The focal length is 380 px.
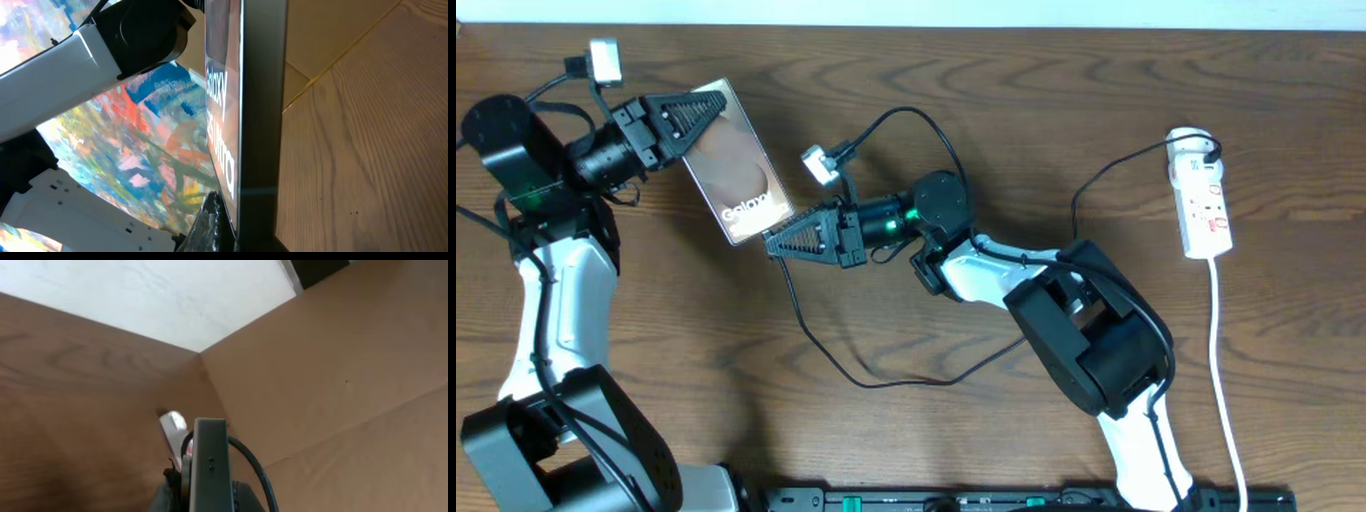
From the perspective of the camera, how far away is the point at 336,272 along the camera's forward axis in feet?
3.581

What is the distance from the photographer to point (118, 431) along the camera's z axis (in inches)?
24.64

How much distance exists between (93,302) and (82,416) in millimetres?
223

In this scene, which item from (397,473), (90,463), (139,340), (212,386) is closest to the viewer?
(90,463)

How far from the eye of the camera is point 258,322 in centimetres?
116.8

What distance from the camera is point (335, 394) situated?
3.536ft

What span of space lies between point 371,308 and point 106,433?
31.67 inches

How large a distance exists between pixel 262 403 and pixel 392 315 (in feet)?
1.443

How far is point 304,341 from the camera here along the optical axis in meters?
1.113

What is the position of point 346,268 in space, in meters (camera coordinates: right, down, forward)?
(0.352, -0.340, 1.081)

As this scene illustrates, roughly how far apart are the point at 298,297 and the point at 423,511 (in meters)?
0.670

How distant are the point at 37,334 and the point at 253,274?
499 millimetres

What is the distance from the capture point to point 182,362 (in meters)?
1.059

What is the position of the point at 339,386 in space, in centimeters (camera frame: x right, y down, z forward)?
(32.8, 0.1, 107.4)

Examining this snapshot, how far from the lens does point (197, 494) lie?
8.0 centimetres

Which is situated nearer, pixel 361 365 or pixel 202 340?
pixel 361 365

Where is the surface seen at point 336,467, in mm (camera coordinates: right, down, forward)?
(316, 228, 1072)

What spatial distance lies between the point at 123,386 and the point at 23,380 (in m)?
0.231

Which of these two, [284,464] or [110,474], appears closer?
[110,474]

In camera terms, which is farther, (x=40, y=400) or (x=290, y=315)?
(x=290, y=315)

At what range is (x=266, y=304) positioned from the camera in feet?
3.550

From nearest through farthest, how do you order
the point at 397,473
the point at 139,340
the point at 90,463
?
the point at 90,463 < the point at 139,340 < the point at 397,473

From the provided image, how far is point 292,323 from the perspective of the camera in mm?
1128
